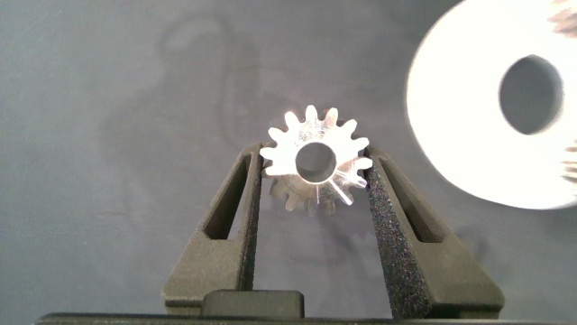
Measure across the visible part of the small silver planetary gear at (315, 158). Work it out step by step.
Actual size ≈ 3.9 cm
Edges: (307, 108), (324, 208)
Size in pixels = √((324 − 307)² + (208 − 108)²) = 101 px
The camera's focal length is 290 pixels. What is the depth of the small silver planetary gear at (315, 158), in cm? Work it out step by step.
Depth = focal length × actual size ÷ size in pixels = 290 × 3.9 ÷ 101 = 11.2 cm
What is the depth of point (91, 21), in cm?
20.5
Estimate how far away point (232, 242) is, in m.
0.074
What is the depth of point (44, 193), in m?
0.210
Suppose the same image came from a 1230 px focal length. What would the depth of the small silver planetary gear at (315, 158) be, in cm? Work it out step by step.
Depth = focal length × actual size ÷ size in pixels = 1230 × 3.9 ÷ 101 = 47.5 cm
